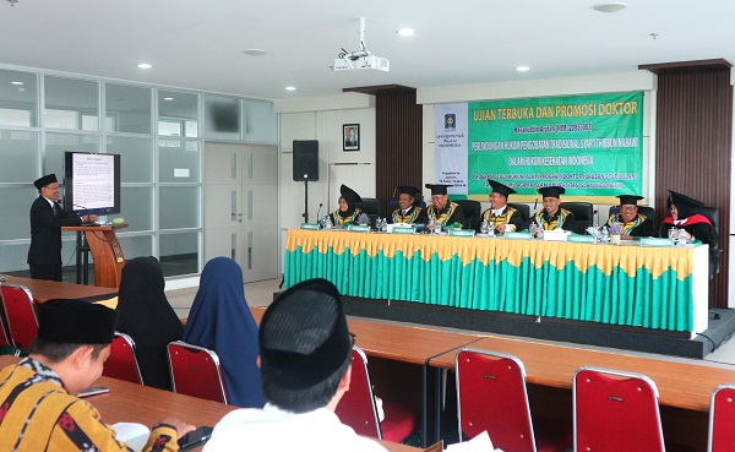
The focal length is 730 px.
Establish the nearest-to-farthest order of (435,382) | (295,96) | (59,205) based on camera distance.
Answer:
(435,382) < (59,205) < (295,96)

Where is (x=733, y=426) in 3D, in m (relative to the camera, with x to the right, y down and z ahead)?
(1.19, 0.66, 2.39)

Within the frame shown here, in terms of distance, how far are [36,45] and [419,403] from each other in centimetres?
534

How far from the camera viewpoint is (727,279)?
8.01 metres

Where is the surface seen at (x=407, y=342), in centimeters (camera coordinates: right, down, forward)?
(19, 56, 351)

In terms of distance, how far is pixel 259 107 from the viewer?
11.1 meters

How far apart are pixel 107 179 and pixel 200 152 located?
7.49 feet

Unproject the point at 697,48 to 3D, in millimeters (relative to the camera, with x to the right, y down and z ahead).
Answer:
(3135, -1686, 6953)

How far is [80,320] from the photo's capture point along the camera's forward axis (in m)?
1.96

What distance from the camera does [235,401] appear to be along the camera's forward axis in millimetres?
2922

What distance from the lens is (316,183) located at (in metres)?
11.1

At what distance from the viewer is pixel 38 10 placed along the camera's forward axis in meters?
5.57

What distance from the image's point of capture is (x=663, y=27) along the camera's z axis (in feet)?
19.9

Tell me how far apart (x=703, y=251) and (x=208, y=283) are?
506 centimetres

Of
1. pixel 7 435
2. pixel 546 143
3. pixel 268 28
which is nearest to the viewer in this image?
pixel 7 435

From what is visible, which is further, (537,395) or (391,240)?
(391,240)

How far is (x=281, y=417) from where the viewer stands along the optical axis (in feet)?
4.14

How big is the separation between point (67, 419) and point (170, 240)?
8.43 metres

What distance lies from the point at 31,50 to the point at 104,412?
586 cm

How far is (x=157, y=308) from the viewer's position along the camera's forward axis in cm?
320

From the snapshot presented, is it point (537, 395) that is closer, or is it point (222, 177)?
point (537, 395)

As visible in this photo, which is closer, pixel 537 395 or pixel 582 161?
pixel 537 395

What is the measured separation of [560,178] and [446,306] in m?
2.59
